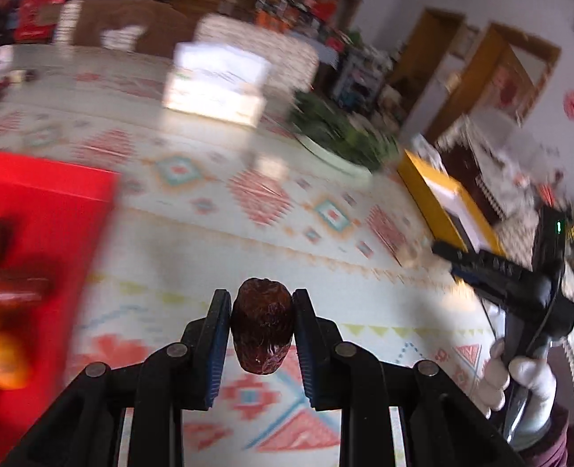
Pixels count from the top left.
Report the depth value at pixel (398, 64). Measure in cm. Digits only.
315.1

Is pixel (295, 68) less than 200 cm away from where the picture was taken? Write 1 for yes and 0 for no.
1

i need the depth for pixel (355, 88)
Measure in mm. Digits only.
3548

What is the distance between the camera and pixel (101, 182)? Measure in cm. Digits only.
18.5

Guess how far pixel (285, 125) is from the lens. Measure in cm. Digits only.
46.1

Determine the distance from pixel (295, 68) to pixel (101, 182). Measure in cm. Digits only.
82.9

